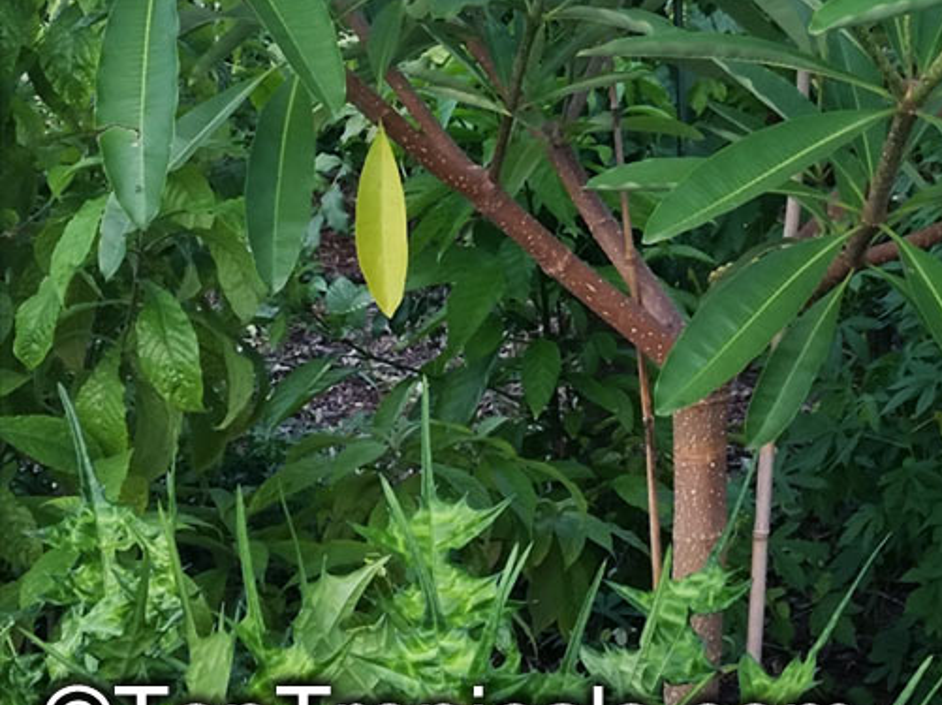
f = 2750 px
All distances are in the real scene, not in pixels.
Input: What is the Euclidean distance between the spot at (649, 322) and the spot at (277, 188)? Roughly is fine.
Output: approx. 1 ft
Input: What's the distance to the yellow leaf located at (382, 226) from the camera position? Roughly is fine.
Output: approx. 6 ft
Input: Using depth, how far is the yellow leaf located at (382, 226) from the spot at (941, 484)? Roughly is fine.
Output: approx. 3 ft
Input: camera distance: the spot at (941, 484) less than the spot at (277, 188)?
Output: no
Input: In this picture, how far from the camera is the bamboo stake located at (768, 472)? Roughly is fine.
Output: approx. 7 ft
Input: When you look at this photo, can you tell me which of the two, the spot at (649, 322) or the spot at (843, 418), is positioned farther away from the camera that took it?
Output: the spot at (843, 418)
